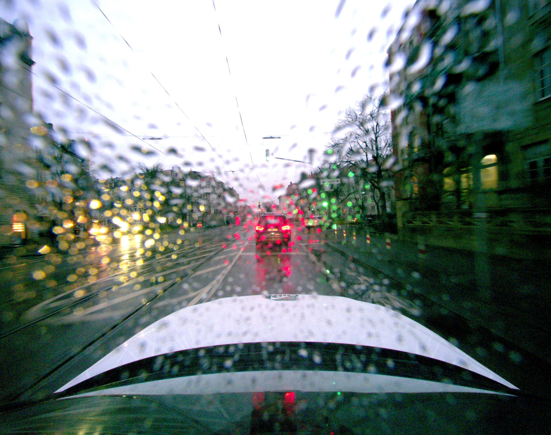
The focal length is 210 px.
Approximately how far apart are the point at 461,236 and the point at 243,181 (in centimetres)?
2394

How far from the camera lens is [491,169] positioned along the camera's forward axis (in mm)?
12059

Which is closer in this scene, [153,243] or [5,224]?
[5,224]

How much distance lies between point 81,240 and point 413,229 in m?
28.3

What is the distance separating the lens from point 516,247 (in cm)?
555

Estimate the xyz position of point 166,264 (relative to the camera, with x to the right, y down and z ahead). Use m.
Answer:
(-3.93, 1.65, 7.16)

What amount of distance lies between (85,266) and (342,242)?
1034 cm

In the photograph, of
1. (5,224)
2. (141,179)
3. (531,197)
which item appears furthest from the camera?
(141,179)

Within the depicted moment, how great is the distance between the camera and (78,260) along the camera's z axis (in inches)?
356

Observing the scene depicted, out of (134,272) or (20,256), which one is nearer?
(134,272)

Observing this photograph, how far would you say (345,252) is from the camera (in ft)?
27.5

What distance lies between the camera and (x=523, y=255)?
540 centimetres

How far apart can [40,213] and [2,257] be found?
950 centimetres

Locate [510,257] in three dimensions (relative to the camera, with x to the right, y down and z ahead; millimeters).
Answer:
(6304, 1108, 5626)

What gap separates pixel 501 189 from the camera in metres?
9.34

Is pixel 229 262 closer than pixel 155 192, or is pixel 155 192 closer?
pixel 229 262

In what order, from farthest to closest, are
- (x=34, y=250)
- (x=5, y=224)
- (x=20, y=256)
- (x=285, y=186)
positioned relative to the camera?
1. (x=285, y=186)
2. (x=5, y=224)
3. (x=34, y=250)
4. (x=20, y=256)

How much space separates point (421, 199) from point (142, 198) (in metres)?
40.7

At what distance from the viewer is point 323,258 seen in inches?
302

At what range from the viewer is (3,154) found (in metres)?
15.4

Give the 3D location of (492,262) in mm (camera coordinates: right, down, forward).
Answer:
(5503, 1178, 5317)

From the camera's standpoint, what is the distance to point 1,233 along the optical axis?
15.0 metres

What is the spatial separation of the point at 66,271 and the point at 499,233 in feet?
43.4
